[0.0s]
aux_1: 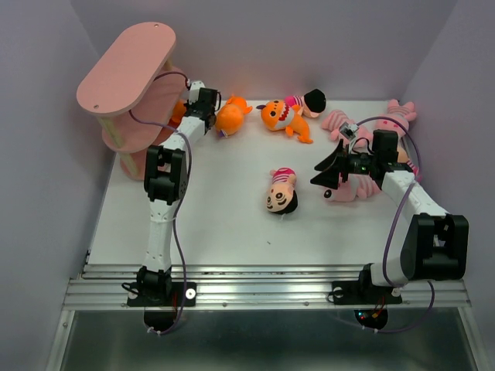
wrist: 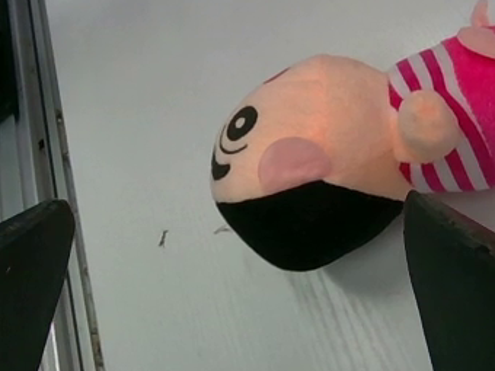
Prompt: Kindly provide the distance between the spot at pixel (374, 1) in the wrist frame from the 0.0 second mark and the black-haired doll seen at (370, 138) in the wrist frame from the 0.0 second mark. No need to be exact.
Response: 6 inches

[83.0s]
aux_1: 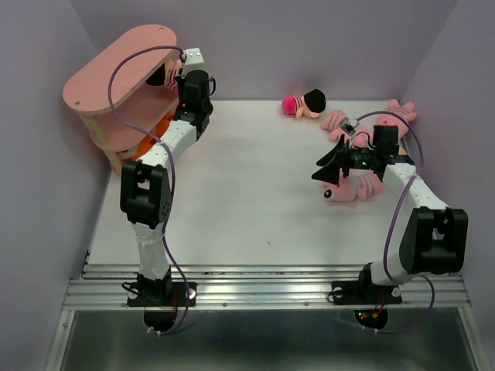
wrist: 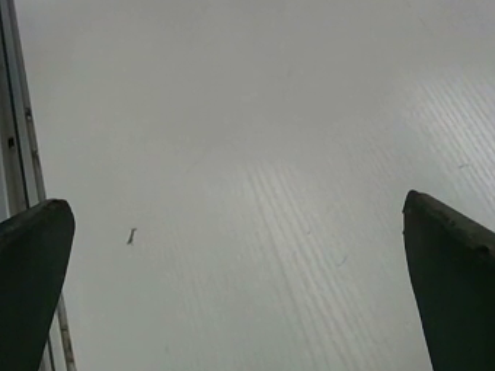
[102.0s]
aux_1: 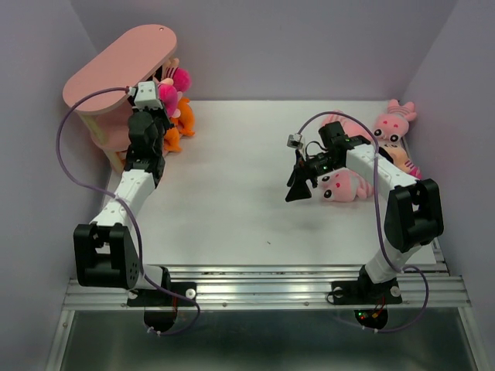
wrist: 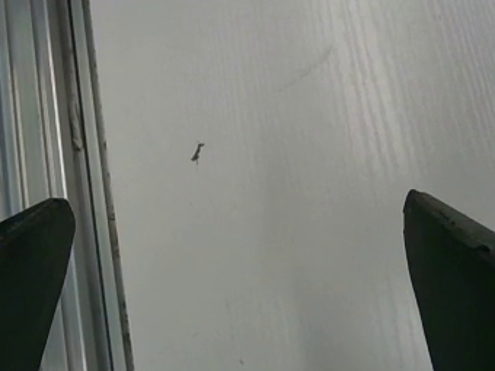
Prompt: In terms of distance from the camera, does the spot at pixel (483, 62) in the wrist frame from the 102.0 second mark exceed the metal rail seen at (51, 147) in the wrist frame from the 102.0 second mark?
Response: nope

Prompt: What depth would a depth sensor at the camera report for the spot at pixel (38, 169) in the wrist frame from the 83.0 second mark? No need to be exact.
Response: 20 inches

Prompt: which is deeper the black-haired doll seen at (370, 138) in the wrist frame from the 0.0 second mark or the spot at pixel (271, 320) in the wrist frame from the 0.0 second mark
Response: the spot at pixel (271, 320) in the wrist frame from the 0.0 second mark

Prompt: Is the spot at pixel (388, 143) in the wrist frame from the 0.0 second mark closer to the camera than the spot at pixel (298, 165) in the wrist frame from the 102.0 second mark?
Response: yep

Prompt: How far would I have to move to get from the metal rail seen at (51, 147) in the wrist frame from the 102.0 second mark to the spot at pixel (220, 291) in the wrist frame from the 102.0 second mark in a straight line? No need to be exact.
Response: 7 inches

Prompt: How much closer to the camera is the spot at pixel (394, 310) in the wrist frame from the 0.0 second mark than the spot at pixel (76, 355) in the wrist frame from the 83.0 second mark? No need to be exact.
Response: 4 inches

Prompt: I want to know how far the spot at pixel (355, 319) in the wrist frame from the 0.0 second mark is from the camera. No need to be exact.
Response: 12 inches

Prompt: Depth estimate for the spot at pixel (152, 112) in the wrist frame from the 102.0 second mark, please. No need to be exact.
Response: 14 inches

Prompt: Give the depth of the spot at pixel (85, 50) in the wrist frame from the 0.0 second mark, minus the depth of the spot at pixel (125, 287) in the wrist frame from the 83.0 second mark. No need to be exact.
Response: 5 inches

